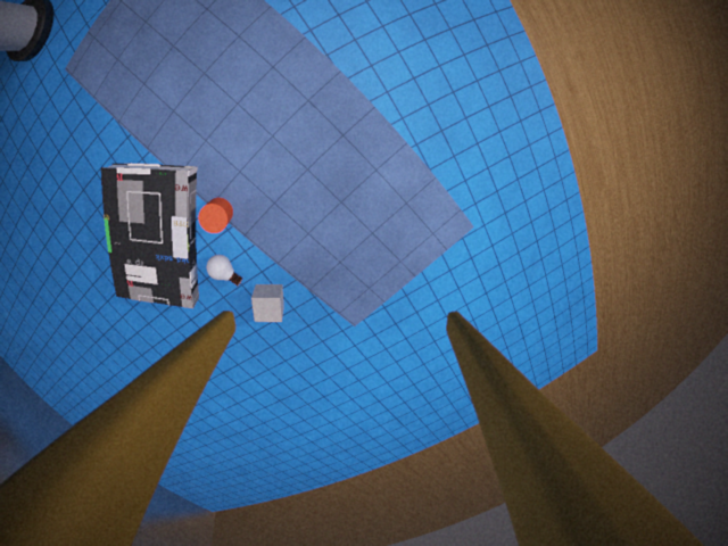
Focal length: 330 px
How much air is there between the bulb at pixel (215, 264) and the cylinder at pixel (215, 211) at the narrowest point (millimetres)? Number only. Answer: 32
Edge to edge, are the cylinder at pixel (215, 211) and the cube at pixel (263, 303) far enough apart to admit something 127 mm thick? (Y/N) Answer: N
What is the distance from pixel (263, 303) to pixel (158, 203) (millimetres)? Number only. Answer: 167
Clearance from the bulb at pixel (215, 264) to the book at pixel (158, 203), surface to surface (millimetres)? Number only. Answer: 18
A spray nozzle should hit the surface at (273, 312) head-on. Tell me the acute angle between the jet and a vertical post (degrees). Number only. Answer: 0
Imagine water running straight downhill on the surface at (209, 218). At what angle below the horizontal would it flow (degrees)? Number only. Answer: 0
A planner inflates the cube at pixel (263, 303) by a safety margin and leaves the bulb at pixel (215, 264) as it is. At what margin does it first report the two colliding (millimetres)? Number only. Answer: 20
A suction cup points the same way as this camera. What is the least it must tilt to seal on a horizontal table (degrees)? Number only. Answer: 29
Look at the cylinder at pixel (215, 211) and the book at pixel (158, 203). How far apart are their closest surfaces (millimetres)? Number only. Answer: 13
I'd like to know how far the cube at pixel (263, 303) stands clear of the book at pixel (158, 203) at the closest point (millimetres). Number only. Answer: 77
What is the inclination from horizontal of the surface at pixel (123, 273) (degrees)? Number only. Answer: 0
